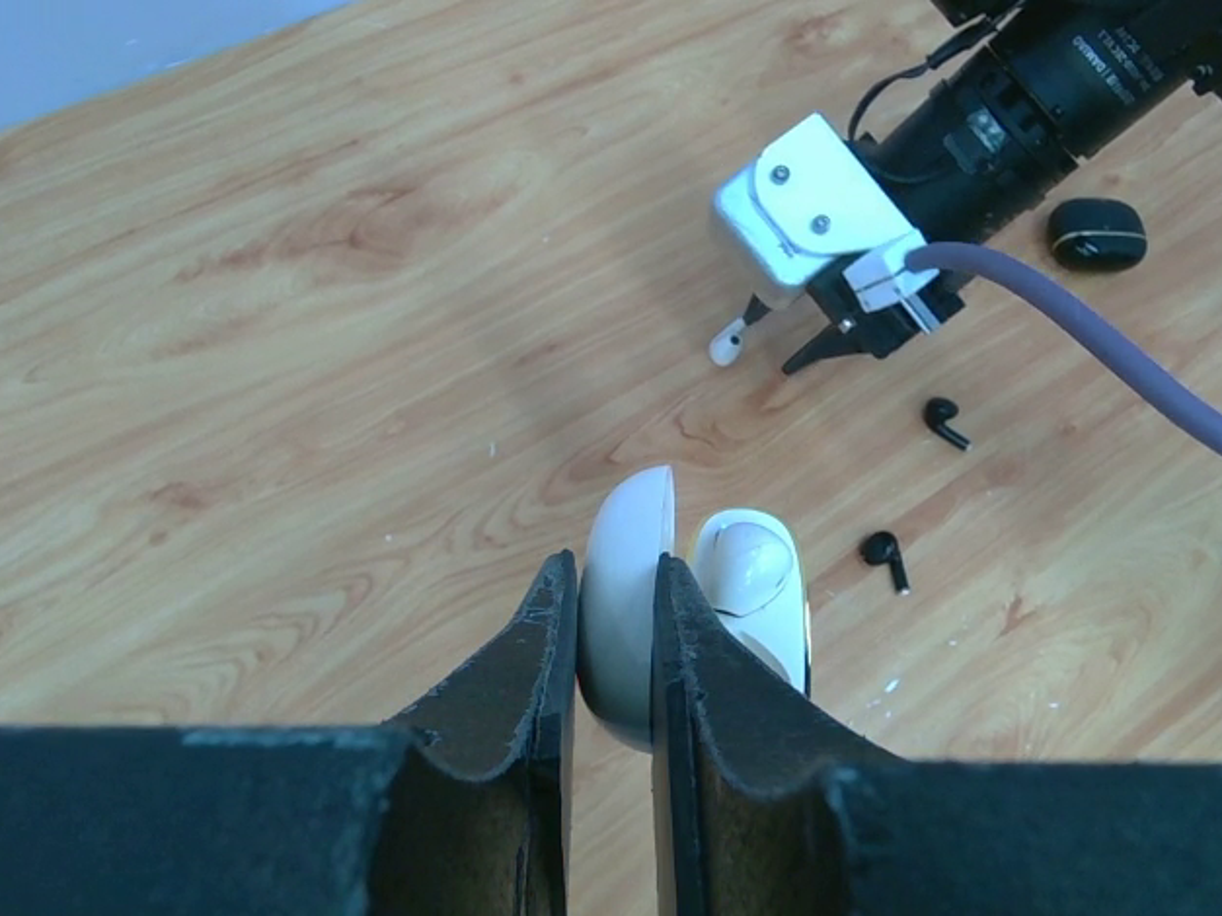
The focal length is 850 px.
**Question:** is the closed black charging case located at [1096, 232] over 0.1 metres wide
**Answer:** No.

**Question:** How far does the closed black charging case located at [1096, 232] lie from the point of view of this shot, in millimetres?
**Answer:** 472 millimetres.

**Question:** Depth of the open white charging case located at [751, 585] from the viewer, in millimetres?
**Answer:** 150 millimetres.

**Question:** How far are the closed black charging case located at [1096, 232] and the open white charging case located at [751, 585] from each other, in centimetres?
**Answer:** 43.3 centimetres.

